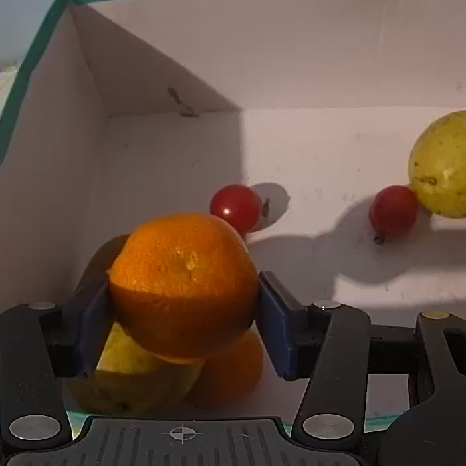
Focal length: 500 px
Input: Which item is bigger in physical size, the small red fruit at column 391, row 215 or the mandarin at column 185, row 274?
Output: The mandarin
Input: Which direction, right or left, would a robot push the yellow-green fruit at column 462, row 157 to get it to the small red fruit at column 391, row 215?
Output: Left
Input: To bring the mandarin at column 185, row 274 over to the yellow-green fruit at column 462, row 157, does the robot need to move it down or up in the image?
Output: Up
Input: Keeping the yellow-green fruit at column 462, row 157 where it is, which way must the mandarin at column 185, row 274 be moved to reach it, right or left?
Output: Right
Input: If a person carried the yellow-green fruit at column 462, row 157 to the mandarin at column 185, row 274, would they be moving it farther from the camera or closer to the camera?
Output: Closer
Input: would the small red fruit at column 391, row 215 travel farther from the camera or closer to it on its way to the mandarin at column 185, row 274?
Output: Closer
